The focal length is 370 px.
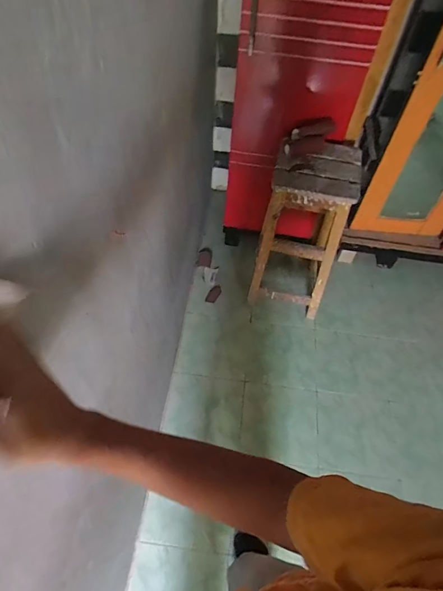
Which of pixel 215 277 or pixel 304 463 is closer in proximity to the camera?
pixel 304 463

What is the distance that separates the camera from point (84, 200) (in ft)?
1.683

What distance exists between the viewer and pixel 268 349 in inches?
63.67

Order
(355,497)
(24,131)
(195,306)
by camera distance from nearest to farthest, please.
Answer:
1. (355,497)
2. (24,131)
3. (195,306)

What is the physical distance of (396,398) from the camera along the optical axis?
1526 millimetres

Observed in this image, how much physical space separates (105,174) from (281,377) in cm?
116.3

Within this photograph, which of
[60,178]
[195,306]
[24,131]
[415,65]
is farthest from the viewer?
[195,306]

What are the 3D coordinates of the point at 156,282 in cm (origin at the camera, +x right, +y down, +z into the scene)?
(-18.2, -3.5, 103.4)

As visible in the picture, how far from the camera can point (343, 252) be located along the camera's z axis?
186.8 centimetres

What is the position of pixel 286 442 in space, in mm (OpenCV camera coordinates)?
(245, 554, 1403)

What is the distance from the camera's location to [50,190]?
0.422m

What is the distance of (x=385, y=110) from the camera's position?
1.513 meters

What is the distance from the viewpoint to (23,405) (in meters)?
0.355

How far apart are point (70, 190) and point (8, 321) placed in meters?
0.197

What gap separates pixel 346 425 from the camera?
1426mm

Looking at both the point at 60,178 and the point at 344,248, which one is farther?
the point at 344,248

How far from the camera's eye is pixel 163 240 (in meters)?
1.041

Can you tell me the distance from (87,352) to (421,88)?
4.384 feet

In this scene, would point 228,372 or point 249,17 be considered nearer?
point 249,17

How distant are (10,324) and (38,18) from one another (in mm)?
300

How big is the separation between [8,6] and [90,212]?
25.1cm

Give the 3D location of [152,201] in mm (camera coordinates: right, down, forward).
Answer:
(-166, -226, 889)

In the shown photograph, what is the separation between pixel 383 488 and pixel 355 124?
4.293 ft
